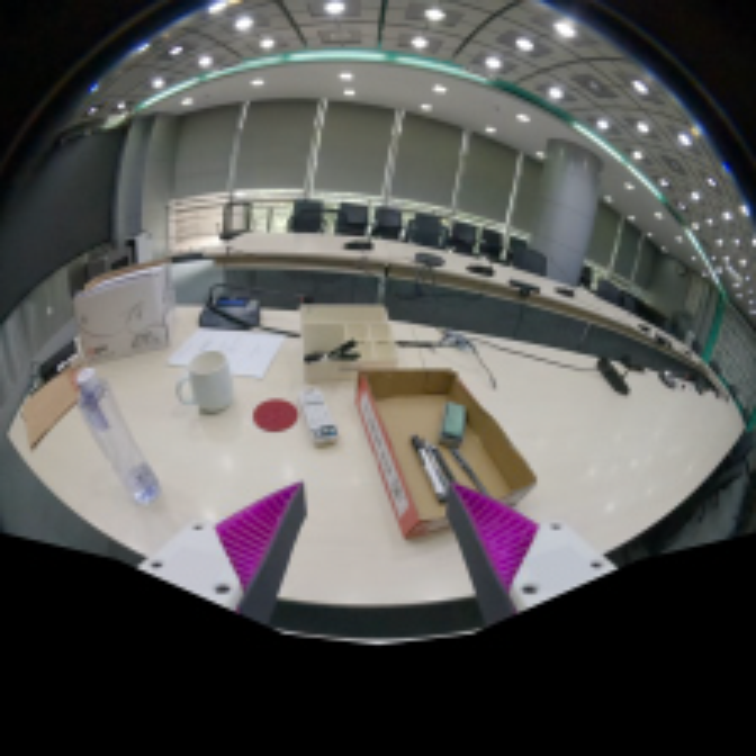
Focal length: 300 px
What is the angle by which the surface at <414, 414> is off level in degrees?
about 0 degrees
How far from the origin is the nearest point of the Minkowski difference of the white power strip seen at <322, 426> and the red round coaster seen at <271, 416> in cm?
about 1.0 cm
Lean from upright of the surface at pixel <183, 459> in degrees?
about 90 degrees
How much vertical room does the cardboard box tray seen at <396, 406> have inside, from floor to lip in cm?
about 6.4 cm
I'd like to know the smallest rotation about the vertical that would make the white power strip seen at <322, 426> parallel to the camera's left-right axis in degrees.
about 65 degrees
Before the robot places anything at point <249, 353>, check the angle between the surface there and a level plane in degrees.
about 1 degree
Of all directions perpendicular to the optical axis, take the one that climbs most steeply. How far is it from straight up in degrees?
about 35 degrees
